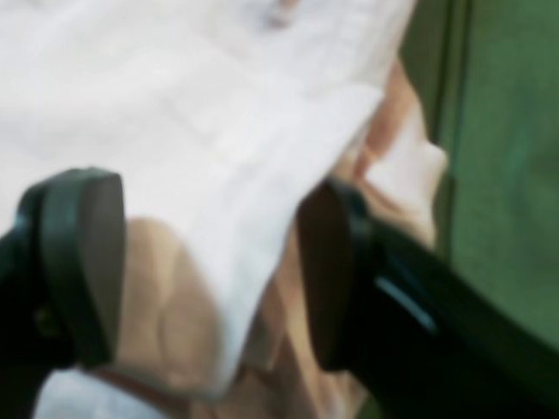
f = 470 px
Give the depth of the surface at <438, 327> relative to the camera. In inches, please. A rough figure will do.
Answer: 3 in
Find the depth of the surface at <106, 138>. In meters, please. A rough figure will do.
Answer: 0.13 m
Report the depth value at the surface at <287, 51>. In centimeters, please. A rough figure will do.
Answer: 14 cm
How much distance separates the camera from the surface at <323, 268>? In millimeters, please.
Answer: 95 mm
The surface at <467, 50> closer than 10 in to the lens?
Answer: yes
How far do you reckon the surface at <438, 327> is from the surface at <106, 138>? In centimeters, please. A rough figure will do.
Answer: 10 cm
